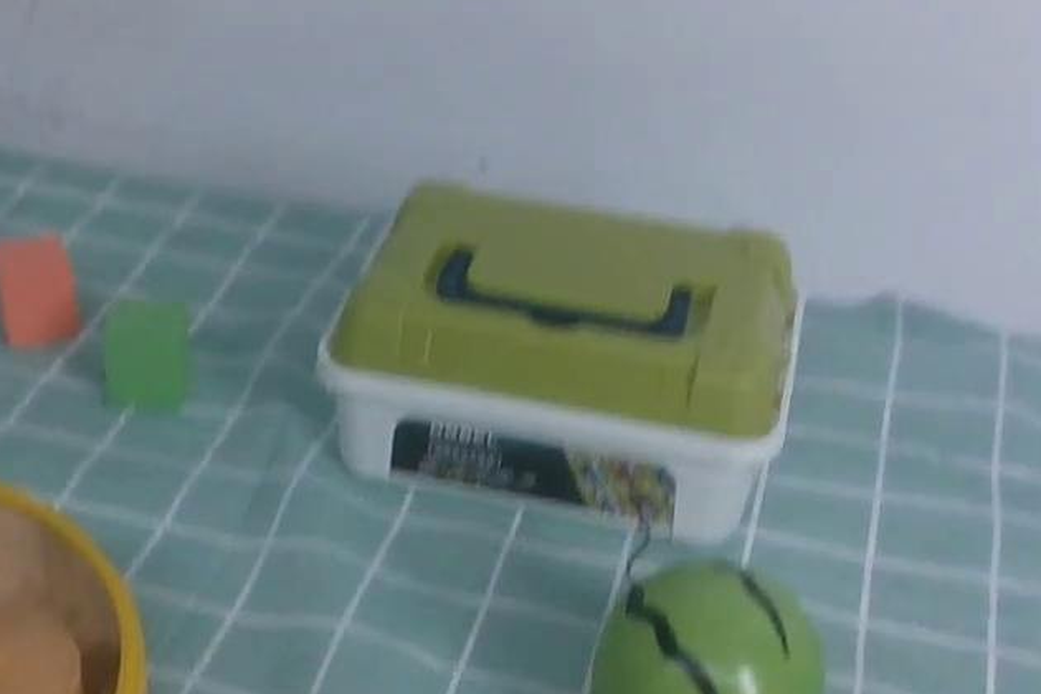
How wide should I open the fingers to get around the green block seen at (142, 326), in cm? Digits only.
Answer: 4.0
